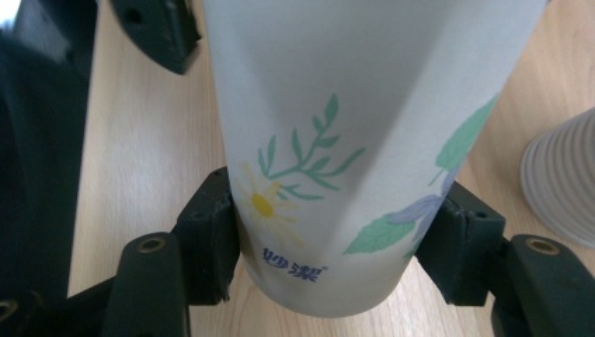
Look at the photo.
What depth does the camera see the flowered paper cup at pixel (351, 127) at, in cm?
About 4.4 centimetres from the camera.
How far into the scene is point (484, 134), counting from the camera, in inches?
7.5 inches or so.
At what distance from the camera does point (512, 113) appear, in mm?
I'd estimate 194 millimetres.
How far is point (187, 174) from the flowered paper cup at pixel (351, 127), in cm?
Approximately 15.4 centimetres.
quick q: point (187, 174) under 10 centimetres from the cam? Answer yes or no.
No
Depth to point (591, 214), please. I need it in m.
It's about 0.142 metres away.
